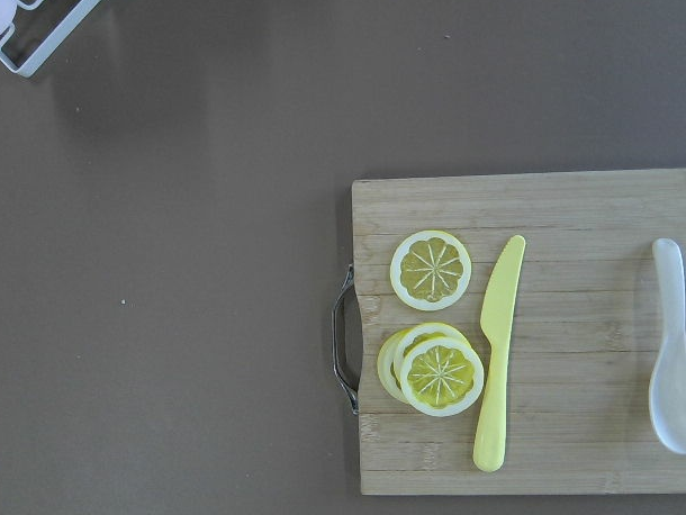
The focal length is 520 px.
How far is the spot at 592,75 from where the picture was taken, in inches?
14.6
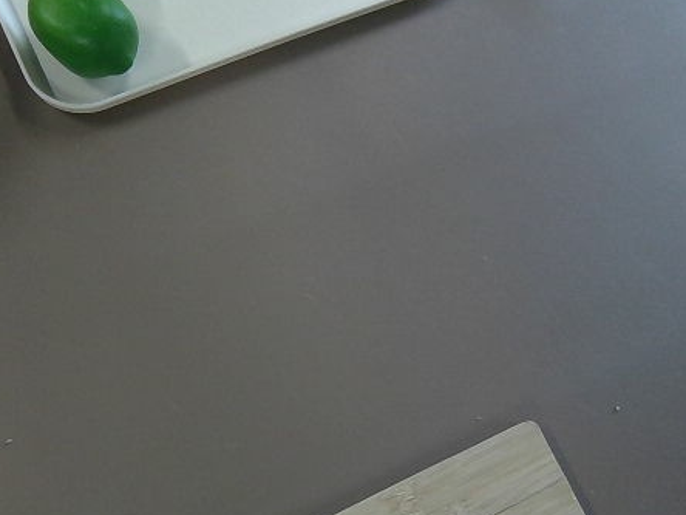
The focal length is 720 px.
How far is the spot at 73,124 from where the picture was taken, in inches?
15.9
